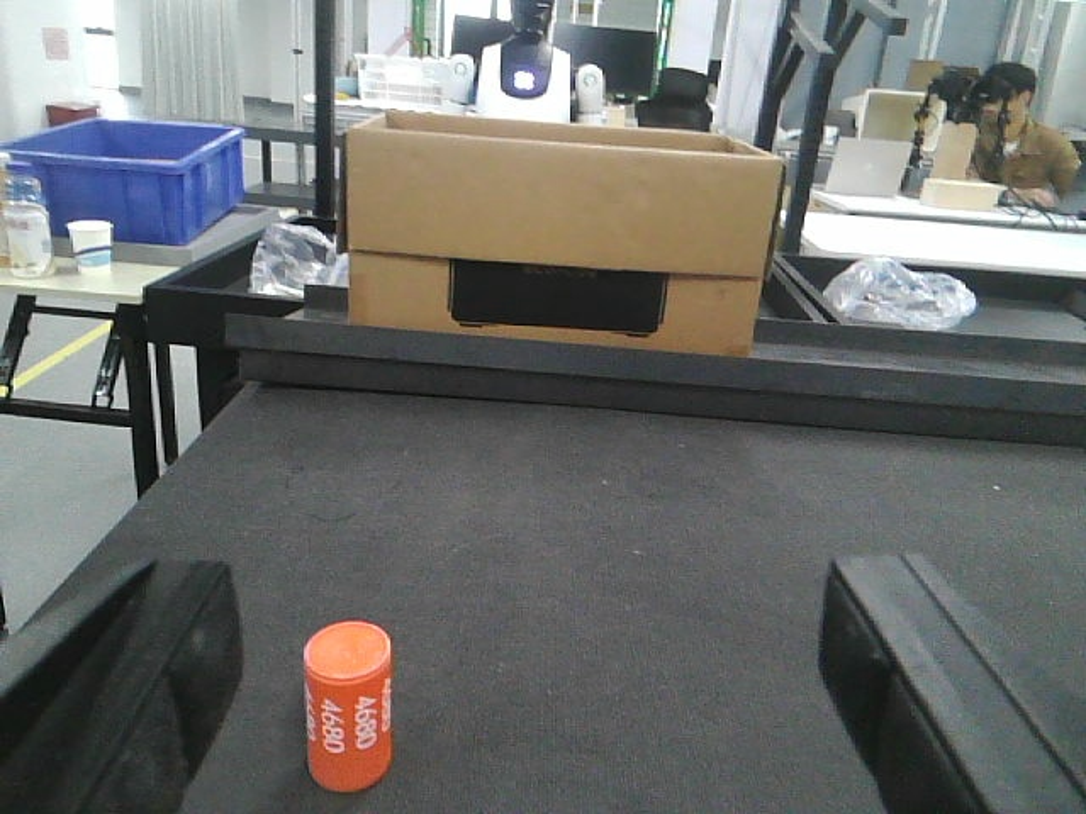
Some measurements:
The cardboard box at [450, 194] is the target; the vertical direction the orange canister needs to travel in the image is up.
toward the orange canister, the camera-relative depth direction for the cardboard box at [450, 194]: closer
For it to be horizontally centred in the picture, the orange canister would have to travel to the right.
